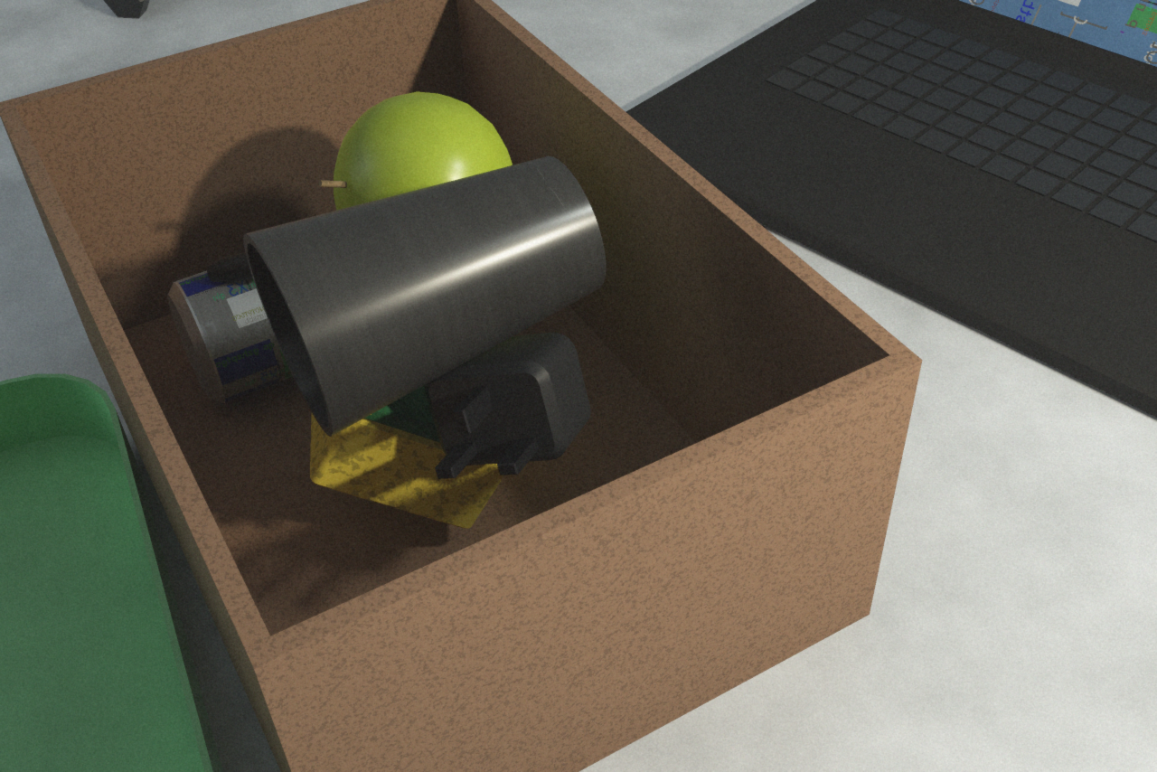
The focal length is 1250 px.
The cup at <421, 281> has a depth from the camera of 36cm.
The camera is separated from pixel <622, 4> by 79cm.
The depth of pixel <1042, 298> is 54cm.
The scene depth at pixel <737, 48> is 71cm.
Pixel <253, 663> sits 29cm from the camera.
Along the camera's viewing axis, pixel <1047, 333> is 53cm out.
Relative to the camera, pixel <749, 608> sits at a depth of 39cm.
In this image, the depth of pixel <418, 267> is roughly 36cm.
